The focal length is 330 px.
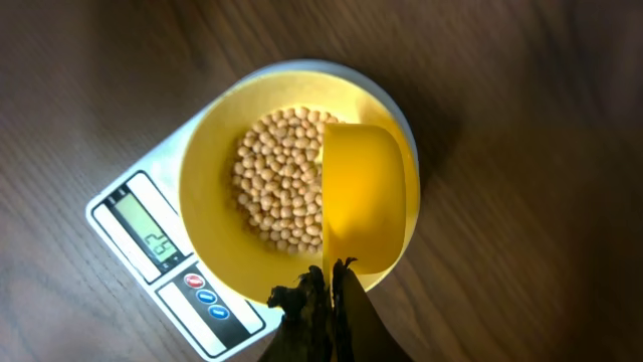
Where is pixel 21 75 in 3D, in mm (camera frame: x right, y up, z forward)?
(-213, 74, 232)

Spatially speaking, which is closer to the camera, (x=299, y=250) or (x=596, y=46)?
(x=299, y=250)

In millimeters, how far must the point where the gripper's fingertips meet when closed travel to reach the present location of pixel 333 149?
50

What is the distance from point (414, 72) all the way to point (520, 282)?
18.1 cm

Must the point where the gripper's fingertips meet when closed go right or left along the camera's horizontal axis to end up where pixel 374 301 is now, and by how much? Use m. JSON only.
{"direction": "right", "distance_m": 0.044}

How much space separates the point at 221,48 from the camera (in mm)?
230

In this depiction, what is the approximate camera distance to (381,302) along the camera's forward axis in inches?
10.00

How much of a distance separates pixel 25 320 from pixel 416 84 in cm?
35.1

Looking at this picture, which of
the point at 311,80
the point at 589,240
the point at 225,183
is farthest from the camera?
the point at 589,240

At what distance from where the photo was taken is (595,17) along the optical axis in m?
0.229

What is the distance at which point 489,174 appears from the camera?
242mm

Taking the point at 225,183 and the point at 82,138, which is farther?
the point at 82,138

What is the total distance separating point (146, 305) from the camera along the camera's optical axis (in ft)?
0.833

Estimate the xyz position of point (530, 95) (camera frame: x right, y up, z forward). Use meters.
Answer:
(0.155, 0.061, 0.235)

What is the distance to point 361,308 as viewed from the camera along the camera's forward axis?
0.071 metres

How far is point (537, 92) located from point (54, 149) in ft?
1.167

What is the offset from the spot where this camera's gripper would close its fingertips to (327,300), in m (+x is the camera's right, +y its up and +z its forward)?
(0.002, 0.005, -0.015)

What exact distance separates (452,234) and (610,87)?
155mm

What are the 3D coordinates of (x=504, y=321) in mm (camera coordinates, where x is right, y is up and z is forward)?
(148, -113, 256)

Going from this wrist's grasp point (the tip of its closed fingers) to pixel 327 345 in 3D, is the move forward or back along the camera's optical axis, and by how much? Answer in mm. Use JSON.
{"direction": "back", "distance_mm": 31}

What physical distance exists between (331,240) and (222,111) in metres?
0.090

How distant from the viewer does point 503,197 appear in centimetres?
24.4

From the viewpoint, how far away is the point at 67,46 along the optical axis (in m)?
0.229

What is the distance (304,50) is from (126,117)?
0.453 ft

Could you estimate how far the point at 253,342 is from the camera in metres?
0.257

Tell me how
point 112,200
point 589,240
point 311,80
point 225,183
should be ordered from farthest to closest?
point 589,240 > point 112,200 > point 225,183 > point 311,80
